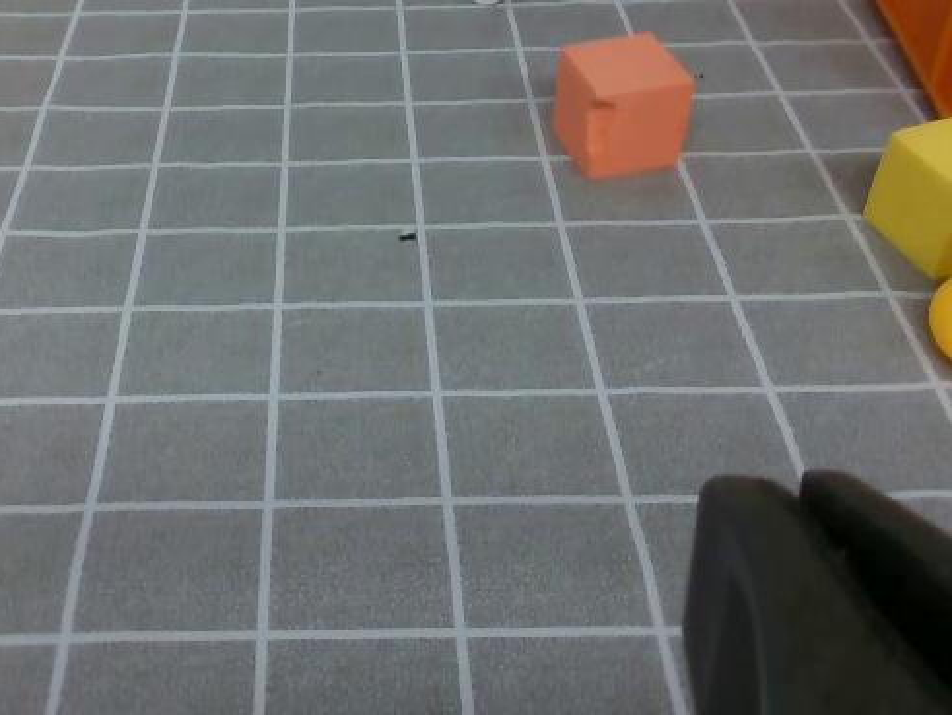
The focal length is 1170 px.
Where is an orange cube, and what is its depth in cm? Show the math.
Pixel: (624, 92)
Edge pixels: (556, 115), (693, 95)
Size in the image = sqrt((693 - 556)^2 + (115 - 95)^2) = 138 px
Actual size: about 5.0 cm
Depth = focal length * actual size / size in the image = 1170 * 5.0 / 138 = 42.4 cm
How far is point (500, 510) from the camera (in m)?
0.32
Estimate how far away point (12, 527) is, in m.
0.32
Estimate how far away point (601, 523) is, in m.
0.32
